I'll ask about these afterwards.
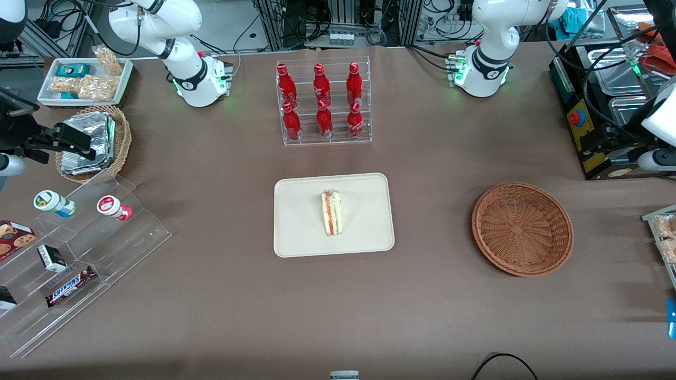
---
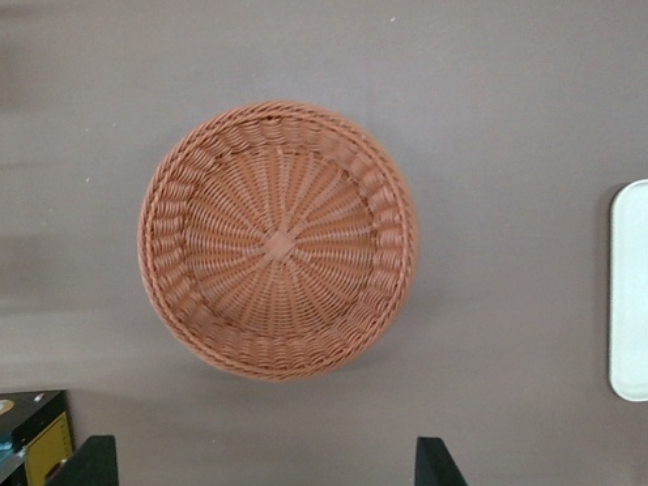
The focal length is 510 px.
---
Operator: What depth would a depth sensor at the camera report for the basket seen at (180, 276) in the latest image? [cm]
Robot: 57.0 centimetres
